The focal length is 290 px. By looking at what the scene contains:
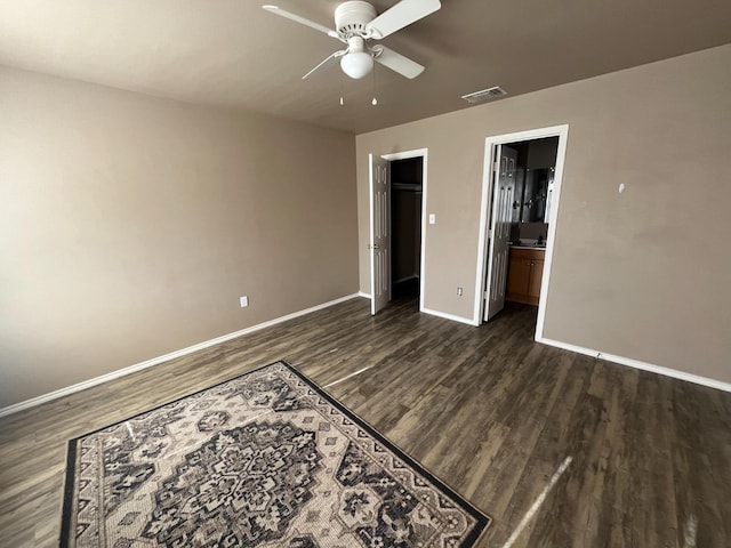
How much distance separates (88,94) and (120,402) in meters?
2.53

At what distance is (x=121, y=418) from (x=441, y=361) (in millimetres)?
2703

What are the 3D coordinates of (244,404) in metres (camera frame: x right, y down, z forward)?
(-0.96, 1.04, 2.33)

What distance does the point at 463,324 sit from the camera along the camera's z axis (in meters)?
3.78

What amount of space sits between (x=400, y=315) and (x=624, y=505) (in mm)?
2814

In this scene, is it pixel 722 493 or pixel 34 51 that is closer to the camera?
pixel 722 493

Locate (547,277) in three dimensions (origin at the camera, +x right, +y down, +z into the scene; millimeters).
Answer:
(1918, 42, 3088)

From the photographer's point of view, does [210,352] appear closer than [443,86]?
No

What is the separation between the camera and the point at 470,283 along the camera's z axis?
372 centimetres

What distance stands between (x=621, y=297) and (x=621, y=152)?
1.29m

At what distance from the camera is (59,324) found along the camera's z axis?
245 cm

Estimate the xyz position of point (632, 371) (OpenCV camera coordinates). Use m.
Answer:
(2.43, 0.89, 2.67)

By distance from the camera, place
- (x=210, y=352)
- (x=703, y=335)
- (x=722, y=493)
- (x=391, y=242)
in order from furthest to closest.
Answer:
(x=391, y=242) → (x=210, y=352) → (x=703, y=335) → (x=722, y=493)

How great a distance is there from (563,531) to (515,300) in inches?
139

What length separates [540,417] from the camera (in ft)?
7.00

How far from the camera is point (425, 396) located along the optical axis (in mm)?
2385

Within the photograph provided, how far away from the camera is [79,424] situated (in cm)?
219

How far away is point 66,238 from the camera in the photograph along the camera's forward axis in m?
2.41

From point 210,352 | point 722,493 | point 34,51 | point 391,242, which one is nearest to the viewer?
point 722,493

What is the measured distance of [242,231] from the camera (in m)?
3.45

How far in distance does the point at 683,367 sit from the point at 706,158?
1707mm

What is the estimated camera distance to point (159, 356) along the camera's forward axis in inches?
118

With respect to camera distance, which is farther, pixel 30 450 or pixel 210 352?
pixel 210 352
